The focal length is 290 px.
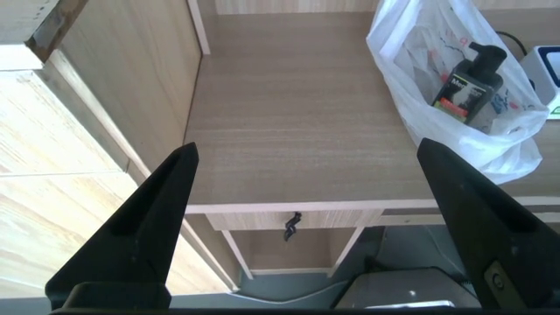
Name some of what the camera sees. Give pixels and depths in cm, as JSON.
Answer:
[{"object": "bag", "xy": [411, 36], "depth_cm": 55.2}]

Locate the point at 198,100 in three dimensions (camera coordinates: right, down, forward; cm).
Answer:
(-13.8, -11.4, 50.8)

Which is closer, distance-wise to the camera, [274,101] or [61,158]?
[61,158]

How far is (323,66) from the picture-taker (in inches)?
21.94

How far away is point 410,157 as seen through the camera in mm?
441

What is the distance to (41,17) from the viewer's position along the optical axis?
0.632 feet

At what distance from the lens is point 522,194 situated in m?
0.408

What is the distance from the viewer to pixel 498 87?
398mm

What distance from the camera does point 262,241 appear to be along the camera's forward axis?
0.981 metres

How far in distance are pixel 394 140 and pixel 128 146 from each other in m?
0.375

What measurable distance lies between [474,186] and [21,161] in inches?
14.16

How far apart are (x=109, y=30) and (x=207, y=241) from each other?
0.428 metres

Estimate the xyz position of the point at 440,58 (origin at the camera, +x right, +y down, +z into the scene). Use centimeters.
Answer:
(29.9, -19.8, 52.8)

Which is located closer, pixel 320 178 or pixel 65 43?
pixel 65 43

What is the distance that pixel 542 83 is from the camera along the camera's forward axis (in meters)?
0.463

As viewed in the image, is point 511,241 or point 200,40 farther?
point 200,40

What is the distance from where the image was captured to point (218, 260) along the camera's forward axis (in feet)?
2.259

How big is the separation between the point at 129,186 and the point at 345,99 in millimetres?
366
